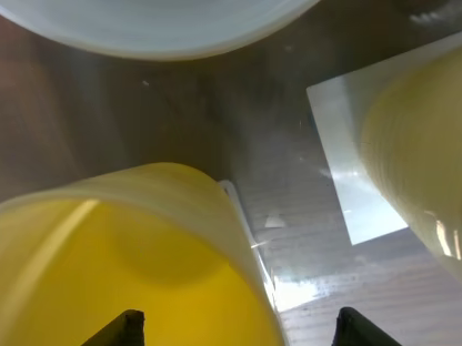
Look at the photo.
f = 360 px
From the end effector fingertips to the yellow cup at 116,243 it is 81 millimetres.
From the end effector fingertips to the white bowl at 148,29 it is 114 millimetres.
